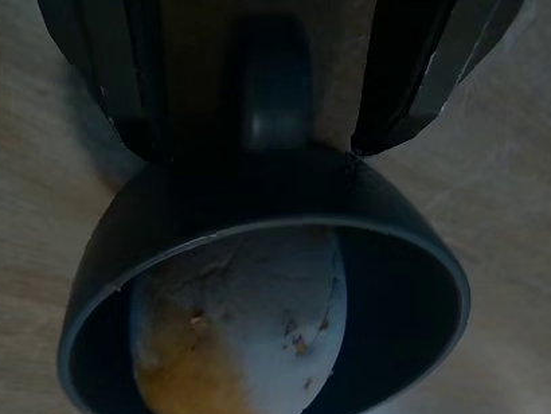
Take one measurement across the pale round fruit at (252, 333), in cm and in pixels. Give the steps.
Real span ~ 5.2 cm
Opposite edges: (132, 352), (345, 319)
Span in pixels = sqrt((345 - 132)**2 + (352 - 319)**2) = 216 px
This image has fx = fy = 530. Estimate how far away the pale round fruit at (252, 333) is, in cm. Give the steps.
Distance = focal length * real span / span in pixels = 530 * 5.2 / 216 = 12.8 cm
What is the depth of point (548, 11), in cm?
12.7
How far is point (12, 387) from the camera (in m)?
0.23
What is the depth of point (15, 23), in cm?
11.4
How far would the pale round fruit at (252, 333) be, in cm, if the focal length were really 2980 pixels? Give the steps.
Distance = focal length * real span / span in pixels = 2980 * 5.2 / 216 = 71.7 cm
